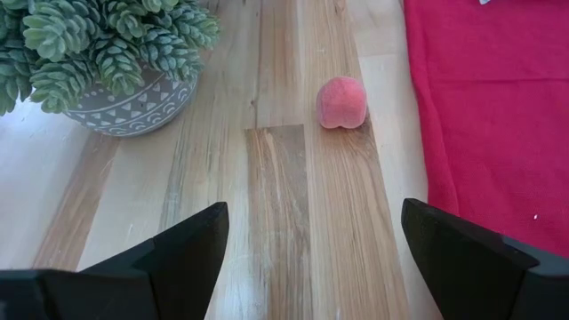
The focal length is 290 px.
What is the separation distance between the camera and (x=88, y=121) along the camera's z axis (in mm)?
169

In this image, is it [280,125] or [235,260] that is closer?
[235,260]

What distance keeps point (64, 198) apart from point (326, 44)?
21.5 cm

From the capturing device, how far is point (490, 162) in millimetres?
159

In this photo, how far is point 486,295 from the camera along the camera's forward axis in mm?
67

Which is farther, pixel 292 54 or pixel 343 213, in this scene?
pixel 292 54

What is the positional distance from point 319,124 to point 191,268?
134 mm

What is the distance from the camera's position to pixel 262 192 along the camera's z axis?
0.555 feet

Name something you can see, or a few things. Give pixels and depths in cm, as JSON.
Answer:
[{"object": "pink peach", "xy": [342, 102], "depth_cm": 17.1}]

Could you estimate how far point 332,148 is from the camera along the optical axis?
17.9 centimetres

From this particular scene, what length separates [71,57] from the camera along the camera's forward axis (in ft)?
0.396

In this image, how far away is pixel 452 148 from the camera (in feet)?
0.544

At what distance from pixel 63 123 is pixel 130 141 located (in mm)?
66

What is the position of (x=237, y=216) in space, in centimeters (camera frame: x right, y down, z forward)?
(-2.8, 3.1, 16.4)

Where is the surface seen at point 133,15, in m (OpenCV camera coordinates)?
(-0.068, -0.065, 0.125)

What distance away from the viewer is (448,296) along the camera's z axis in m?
0.081

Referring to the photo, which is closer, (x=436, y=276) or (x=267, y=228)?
(x=436, y=276)

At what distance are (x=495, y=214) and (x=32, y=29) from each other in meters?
0.214
